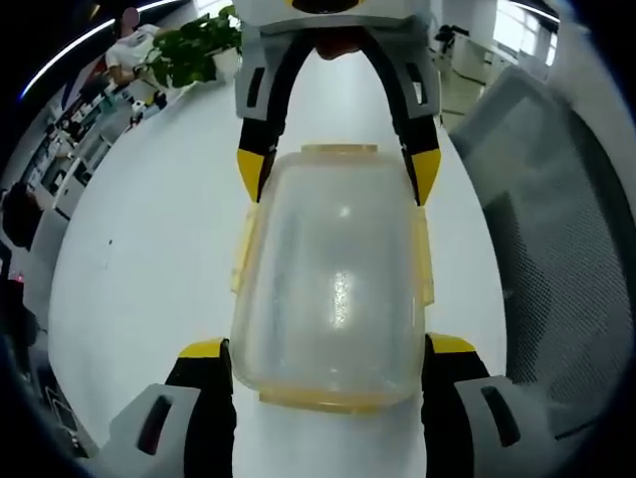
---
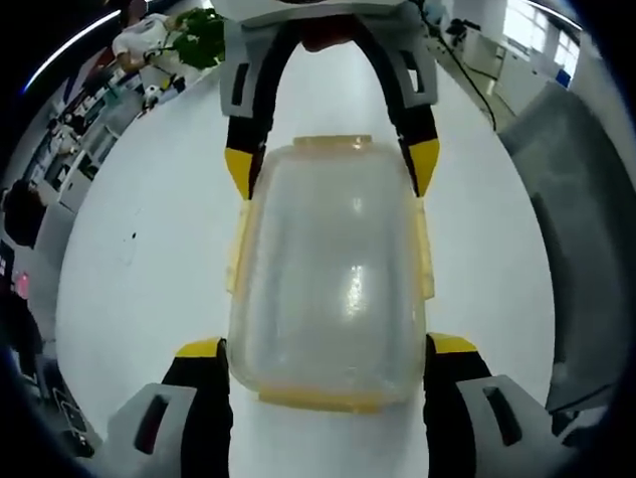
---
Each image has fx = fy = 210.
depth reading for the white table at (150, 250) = 23.3cm
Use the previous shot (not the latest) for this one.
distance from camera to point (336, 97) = 34.1cm
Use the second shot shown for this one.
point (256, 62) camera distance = 8.8cm
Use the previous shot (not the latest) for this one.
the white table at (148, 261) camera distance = 22.8cm
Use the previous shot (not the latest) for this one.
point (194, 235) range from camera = 23.4cm
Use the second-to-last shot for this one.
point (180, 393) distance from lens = 5.1cm
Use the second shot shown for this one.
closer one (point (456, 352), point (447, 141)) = Point (456, 352)
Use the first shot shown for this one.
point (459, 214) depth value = 20.3cm
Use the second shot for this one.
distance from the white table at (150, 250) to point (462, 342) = 34.9cm
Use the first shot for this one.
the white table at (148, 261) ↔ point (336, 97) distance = 42.1cm
